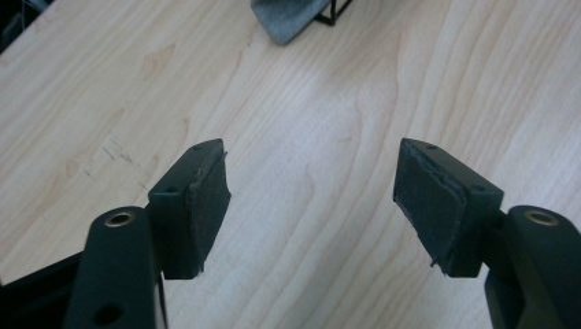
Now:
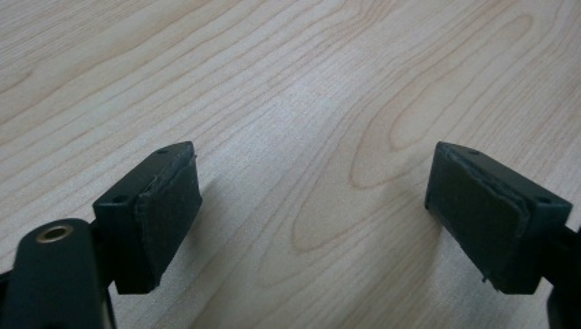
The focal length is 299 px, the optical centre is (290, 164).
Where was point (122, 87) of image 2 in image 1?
out of view
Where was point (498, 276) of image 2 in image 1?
on the gripper
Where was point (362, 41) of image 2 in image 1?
[426, 288]
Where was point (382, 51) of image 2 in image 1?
[449, 297]
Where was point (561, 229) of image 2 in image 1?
on the gripper
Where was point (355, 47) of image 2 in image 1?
[421, 297]
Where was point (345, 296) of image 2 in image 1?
out of view
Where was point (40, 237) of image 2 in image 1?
on the gripper
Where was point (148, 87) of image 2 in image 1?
out of view
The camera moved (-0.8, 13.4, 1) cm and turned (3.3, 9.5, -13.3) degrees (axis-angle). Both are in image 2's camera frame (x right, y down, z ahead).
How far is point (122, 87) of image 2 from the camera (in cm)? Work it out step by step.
Match in image 1: out of view, so can't triangulate
Depth ≈ 12.3 cm
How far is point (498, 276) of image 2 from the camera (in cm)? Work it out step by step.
Match in image 1: it moves with the camera, so can't triangulate
Depth ≈ 6.5 cm
